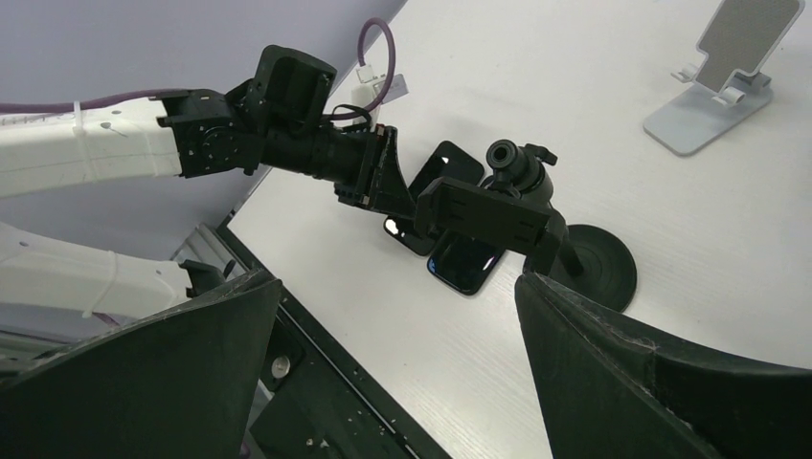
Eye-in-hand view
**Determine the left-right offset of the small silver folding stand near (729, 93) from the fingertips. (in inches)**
right 12.7 inches

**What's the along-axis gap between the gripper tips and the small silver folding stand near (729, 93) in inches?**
roughly 10.9 inches

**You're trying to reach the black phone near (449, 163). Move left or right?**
right

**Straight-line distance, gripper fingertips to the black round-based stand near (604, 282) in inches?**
roughly 13.1 inches

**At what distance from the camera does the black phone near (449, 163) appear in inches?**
roughly 22.7 inches

